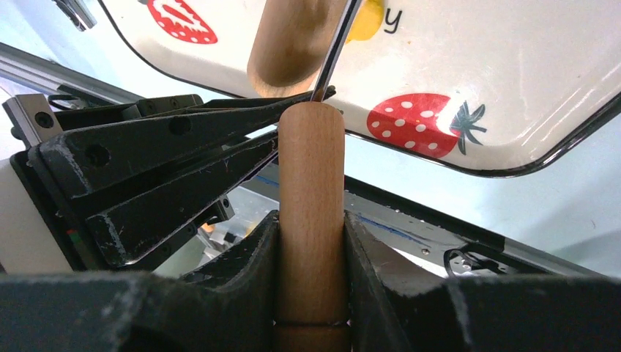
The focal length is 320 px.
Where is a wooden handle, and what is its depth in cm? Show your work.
Pixel: (311, 293)
Endpoints: (311, 102), (311, 323)
Apparent span = 323 - 102 = 221 px
Actual span ≈ 8.2 cm
Depth = focal length × actual span / apparent span = 320 × 8.2 / 221 = 11.9 cm
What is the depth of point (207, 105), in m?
0.19
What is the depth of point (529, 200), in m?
0.28
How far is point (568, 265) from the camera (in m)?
0.34
